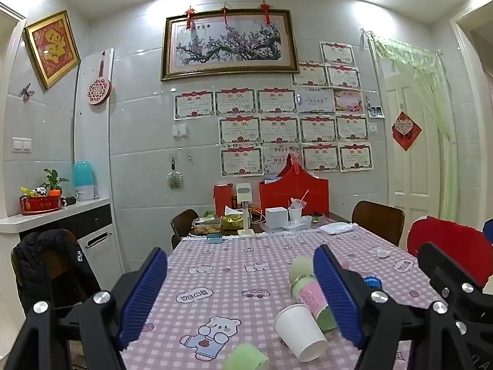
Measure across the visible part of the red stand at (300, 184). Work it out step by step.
Physical span ~ 42.1 cm
Opposite edges: (259, 184), (328, 184)
Apparent span = 328 - 259 = 69 px
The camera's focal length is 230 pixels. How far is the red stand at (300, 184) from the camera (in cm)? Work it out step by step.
Distance from the camera = focal length * physical span / apparent span = 230 * 42.1 / 69 = 140.3 cm
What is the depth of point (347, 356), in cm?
28.0
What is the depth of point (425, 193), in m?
1.868
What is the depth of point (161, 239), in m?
1.575
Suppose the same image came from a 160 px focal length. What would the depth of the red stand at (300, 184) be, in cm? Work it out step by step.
Distance from the camera = focal length * physical span / apparent span = 160 * 42.1 / 69 = 97.6 cm
